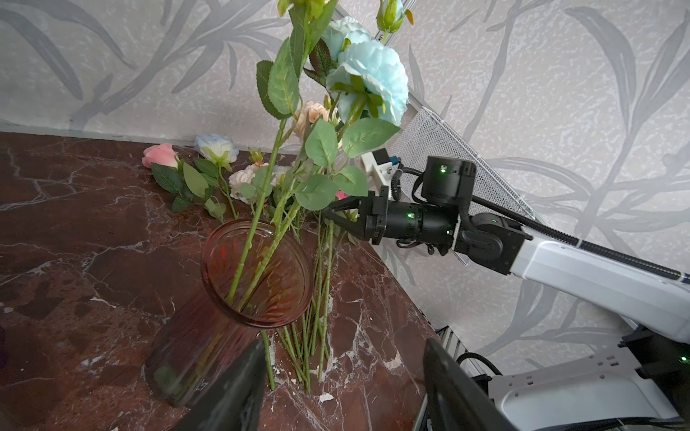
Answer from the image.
1. Please say whether the reddish vase lies to the right of the robot's hand. (Y/N)
N
2. Forward gap along the gripper's pointing direction between gripper tips and the reddish vase?
88 millimeters
3. How far is it, along the gripper's heading, from the fingertips to the pale blue flower near 370,60?
162 millimeters
